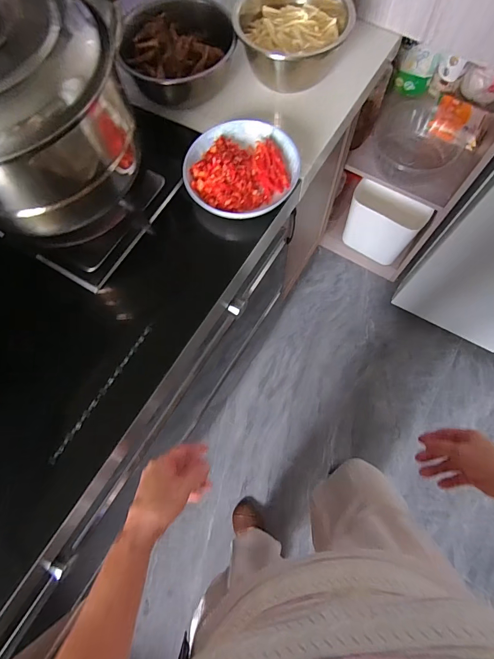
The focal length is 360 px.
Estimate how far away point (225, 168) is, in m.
0.550
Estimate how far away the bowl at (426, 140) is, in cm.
101.6
